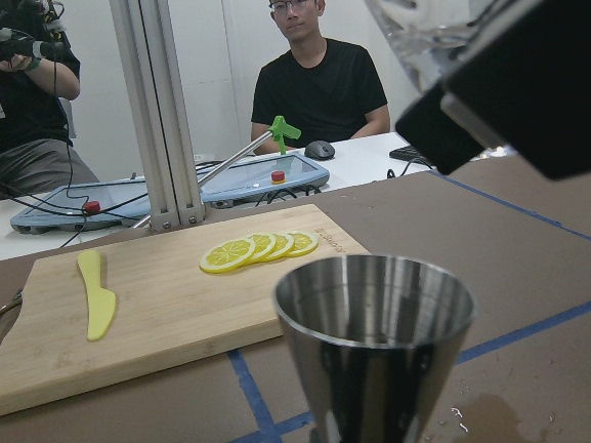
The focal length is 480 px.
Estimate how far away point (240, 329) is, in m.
0.377
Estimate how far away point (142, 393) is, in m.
0.340
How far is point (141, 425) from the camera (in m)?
0.312
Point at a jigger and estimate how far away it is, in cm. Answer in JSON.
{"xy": [374, 324], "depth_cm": 14.6}
